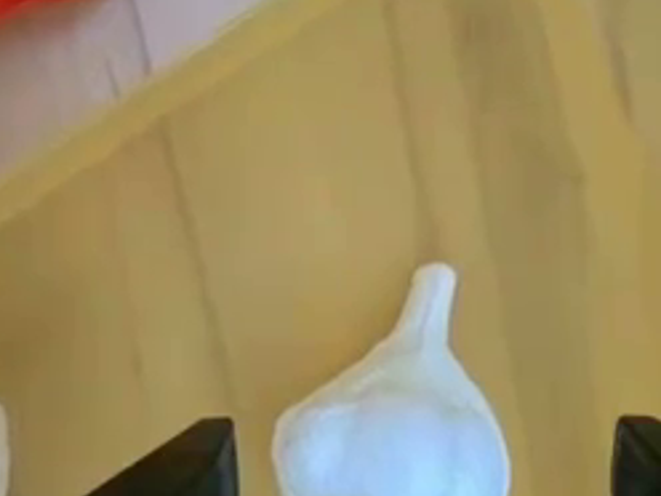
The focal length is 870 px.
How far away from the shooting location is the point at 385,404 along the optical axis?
19.0 centimetres

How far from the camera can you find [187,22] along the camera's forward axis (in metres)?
0.21

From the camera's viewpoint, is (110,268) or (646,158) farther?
(646,158)

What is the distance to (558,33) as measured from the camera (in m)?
0.24

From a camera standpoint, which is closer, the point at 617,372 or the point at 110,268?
the point at 110,268

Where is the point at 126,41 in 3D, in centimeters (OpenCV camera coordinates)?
(-4.8, -4.8, 20.9)

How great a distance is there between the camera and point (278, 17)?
219mm

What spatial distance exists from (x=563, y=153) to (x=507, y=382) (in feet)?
0.22

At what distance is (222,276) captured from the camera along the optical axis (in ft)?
0.72

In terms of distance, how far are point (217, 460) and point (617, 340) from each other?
19.1cm

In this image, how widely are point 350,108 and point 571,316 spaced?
3.50 inches

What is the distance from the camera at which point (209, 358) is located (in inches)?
8.71

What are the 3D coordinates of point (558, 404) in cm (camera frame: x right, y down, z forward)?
(6.7, 4.6, 25.3)

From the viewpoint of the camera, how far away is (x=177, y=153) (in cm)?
21.5

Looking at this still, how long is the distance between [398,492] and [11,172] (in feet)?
0.38

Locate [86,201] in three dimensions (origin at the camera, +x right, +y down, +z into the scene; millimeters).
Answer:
(-58, -11, 209)

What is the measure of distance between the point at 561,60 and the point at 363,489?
0.13 metres

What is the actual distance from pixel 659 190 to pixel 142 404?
6.25 inches

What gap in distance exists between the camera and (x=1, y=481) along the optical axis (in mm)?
179

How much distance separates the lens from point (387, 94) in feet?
0.75

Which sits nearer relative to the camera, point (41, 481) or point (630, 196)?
point (41, 481)
